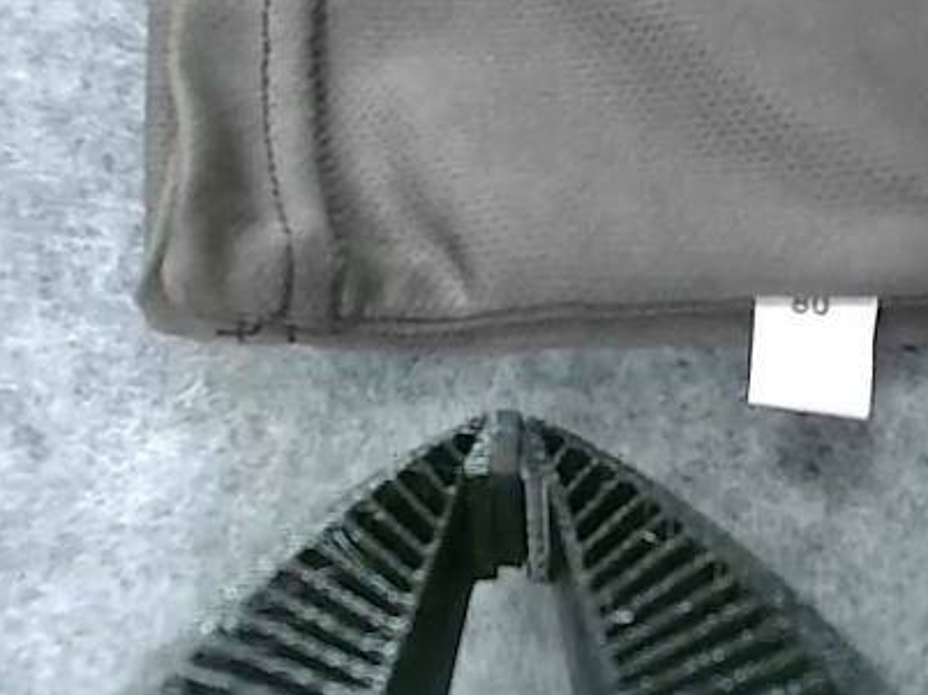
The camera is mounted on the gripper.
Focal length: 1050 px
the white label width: 14 millimeters.
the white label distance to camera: 124 millimeters.
